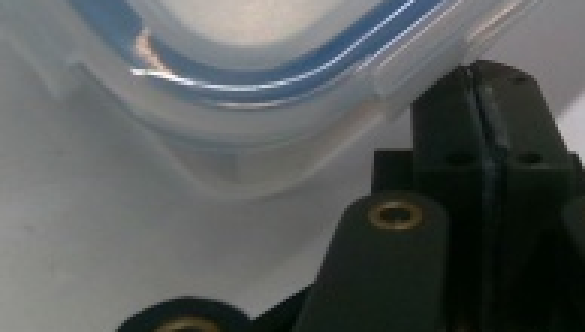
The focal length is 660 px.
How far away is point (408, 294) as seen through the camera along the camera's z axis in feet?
0.216

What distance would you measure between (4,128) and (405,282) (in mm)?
98

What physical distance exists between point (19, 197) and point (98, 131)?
18 mm

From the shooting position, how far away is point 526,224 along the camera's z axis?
0.265 ft

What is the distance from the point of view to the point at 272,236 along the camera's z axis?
0.441ft

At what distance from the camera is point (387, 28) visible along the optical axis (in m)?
0.074

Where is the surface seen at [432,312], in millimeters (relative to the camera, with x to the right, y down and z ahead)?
(14, 14, 63)

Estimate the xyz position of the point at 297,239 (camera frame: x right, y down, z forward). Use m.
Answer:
(0.001, 0.015, 0.135)

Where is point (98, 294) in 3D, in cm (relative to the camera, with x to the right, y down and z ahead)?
(-3.5, 2.3, 13.1)

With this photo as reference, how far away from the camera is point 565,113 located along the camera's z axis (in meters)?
0.140

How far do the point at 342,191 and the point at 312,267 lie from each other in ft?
0.054

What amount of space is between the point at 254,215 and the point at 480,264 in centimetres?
6.0

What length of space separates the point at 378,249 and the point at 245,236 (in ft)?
0.210

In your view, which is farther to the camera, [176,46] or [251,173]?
[251,173]

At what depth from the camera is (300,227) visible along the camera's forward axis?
0.135 meters

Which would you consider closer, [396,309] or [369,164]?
[396,309]

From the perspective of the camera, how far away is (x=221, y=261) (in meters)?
0.133

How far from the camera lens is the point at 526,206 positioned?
80 mm

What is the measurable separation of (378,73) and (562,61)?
0.088 m

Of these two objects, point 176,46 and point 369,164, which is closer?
point 176,46

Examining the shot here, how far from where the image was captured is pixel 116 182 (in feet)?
0.445
